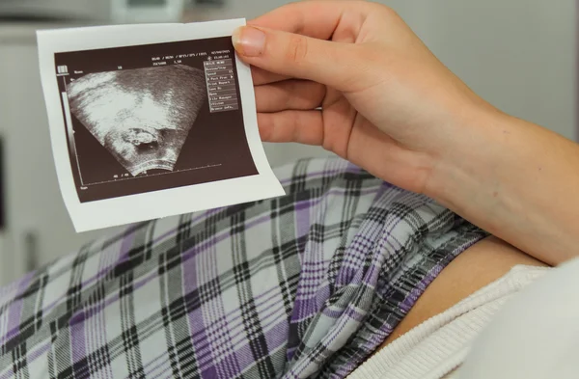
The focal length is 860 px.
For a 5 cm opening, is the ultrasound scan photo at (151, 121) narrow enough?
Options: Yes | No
No
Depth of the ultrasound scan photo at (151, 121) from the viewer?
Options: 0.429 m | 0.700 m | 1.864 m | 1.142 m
0.429 m
